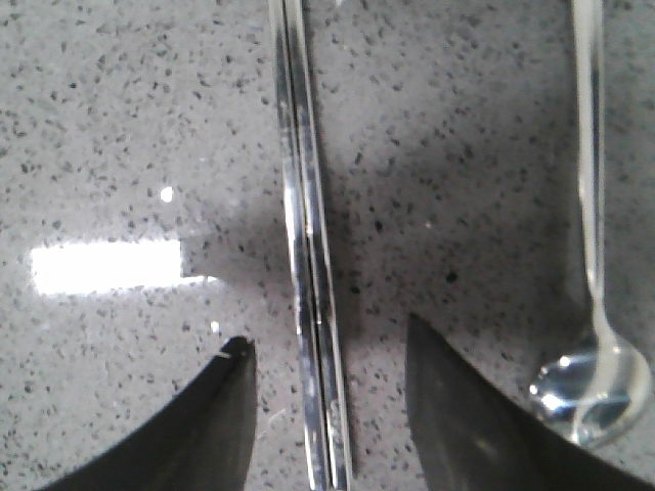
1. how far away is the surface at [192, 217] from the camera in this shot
15.0 cm.
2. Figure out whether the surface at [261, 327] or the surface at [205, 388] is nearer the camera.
The surface at [205, 388].
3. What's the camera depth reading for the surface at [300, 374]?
15.9 cm.
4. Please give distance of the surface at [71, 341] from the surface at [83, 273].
2.3 cm.
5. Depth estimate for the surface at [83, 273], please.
15.3 cm.
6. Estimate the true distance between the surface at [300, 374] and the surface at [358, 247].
4.5 cm.
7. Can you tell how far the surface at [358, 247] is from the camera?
15.1 cm.
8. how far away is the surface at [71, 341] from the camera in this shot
15.8 cm.
